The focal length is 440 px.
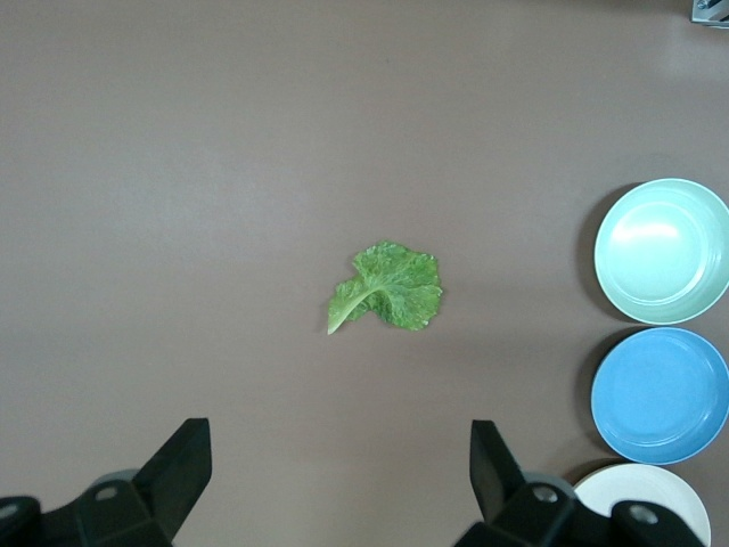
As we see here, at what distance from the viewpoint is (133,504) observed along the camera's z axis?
101mm

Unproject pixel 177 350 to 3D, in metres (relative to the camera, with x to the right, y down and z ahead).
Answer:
(-0.269, 0.101, 0.620)

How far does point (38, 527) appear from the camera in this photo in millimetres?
99

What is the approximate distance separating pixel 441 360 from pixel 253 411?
0.278 meters

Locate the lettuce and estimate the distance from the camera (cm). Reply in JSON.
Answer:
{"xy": [387, 287], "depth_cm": 60.5}

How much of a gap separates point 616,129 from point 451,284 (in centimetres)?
31.2

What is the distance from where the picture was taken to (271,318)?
0.619 metres

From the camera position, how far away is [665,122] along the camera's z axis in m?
0.605

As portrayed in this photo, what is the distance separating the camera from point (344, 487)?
64.0cm

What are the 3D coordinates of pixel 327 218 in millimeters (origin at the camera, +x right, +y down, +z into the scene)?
(-56, -83, 609)

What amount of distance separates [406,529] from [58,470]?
0.511 metres

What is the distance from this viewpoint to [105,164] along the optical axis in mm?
597

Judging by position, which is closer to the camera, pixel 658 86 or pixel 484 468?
pixel 484 468

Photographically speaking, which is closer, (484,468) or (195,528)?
(484,468)

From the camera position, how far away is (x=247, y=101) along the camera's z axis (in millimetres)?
594

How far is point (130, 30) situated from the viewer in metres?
0.584

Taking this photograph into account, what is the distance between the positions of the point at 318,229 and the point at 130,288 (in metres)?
0.275

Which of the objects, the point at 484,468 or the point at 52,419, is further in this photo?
the point at 52,419
